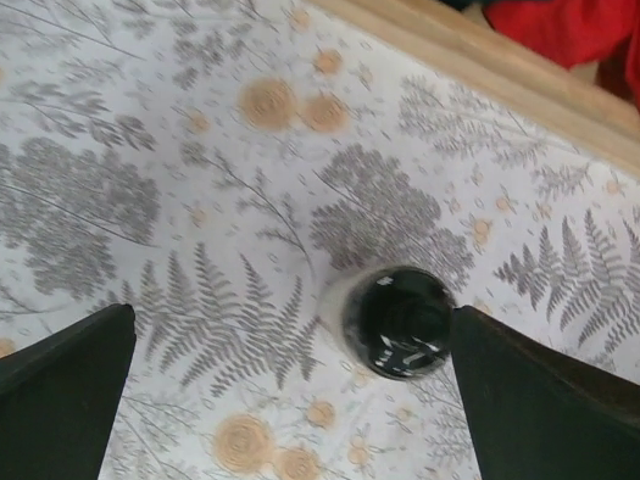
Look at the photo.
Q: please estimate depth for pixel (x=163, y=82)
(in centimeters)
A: 36.9 cm
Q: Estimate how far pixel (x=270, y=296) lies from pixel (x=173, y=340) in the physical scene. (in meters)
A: 0.072 m
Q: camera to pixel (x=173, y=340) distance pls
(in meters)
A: 0.352 m
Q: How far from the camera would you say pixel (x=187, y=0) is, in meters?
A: 0.376 m
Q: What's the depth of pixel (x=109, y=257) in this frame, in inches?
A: 13.9 in
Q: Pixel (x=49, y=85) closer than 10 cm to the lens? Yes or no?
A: no
